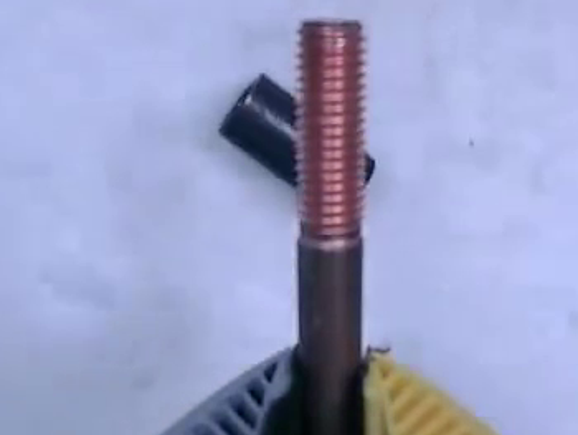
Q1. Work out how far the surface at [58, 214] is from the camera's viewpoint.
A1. 0.200 m

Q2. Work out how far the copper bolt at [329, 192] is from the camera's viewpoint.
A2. 0.104 m

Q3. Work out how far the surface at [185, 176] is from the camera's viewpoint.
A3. 0.195 m

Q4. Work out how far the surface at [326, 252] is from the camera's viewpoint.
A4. 0.107 m

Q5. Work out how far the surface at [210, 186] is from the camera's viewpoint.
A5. 0.196 m

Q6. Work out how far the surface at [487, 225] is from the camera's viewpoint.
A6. 0.199 m

